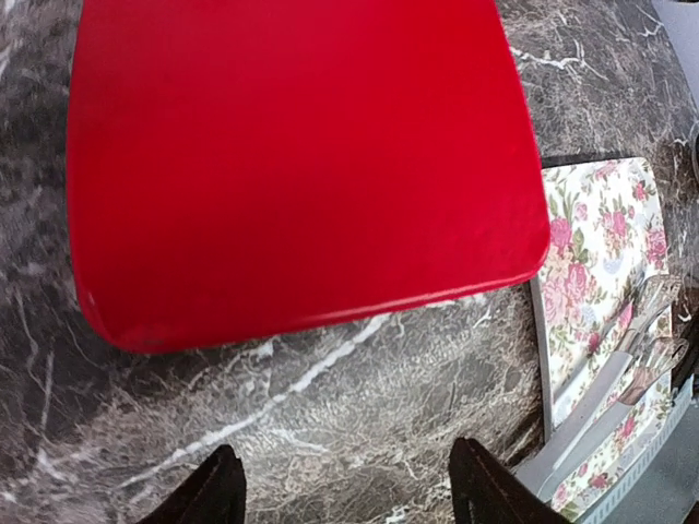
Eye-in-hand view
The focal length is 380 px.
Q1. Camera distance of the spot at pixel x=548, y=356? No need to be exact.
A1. 213 millimeters

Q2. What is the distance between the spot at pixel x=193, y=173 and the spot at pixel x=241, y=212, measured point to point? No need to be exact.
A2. 19 millimeters

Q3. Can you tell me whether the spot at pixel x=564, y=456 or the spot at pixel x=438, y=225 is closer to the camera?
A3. The spot at pixel x=438, y=225

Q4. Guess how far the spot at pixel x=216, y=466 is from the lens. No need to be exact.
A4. 76 millimeters

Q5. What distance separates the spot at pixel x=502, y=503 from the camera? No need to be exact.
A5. 59 millimeters

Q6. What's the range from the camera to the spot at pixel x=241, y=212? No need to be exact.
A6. 108 millimeters

